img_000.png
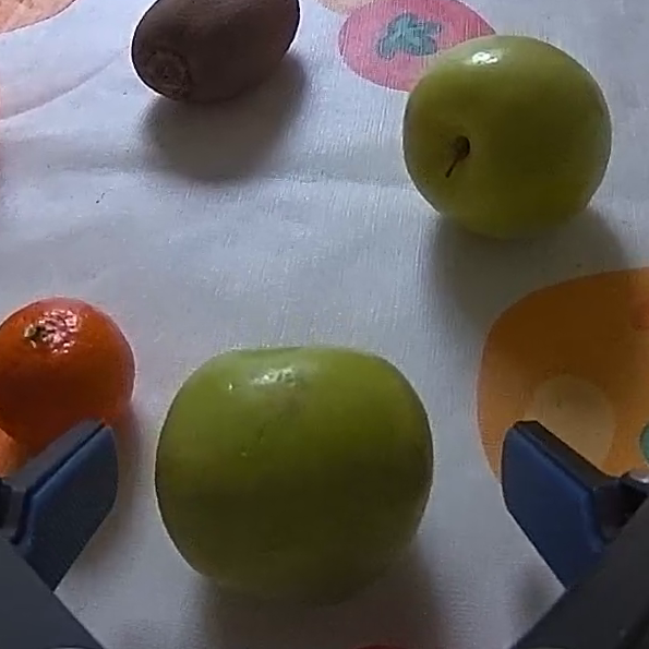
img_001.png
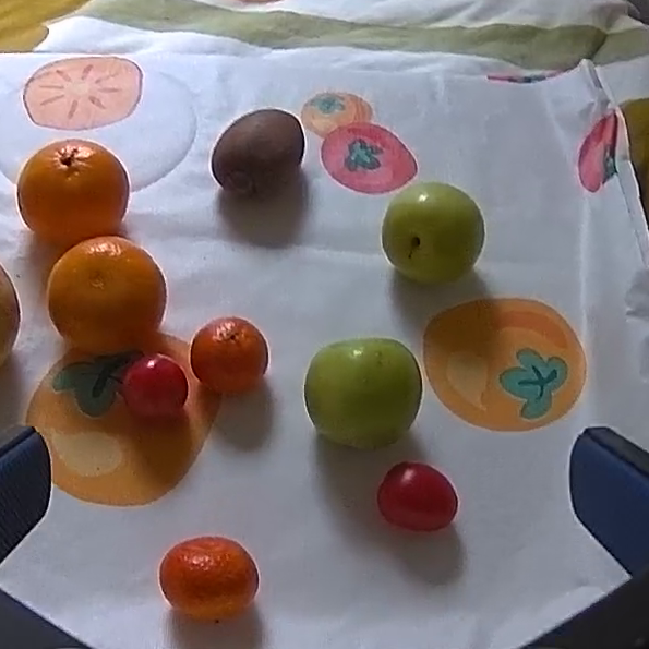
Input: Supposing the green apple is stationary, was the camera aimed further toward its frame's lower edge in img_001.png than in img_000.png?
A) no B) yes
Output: A)
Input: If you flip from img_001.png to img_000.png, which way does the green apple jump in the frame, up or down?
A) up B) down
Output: A)
